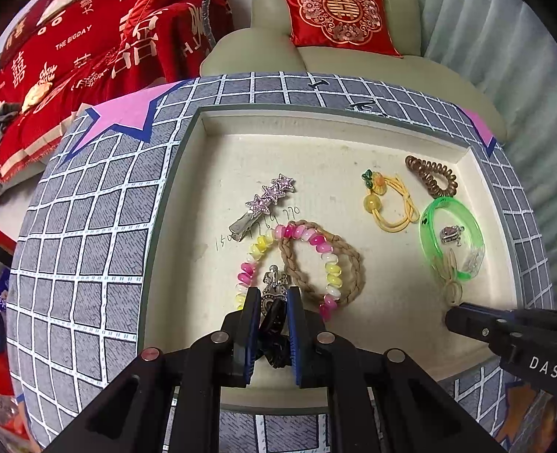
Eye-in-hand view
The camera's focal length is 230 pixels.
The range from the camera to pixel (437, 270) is 14.4 cm.
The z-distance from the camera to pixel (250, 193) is 16.9 cm.
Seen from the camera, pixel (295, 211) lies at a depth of 16.4 cm.
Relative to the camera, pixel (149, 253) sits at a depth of 11.4 cm.
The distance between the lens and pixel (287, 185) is 17.0 cm.
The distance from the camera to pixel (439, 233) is 16.3 cm.
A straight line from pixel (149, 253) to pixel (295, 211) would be 10.3 cm long.
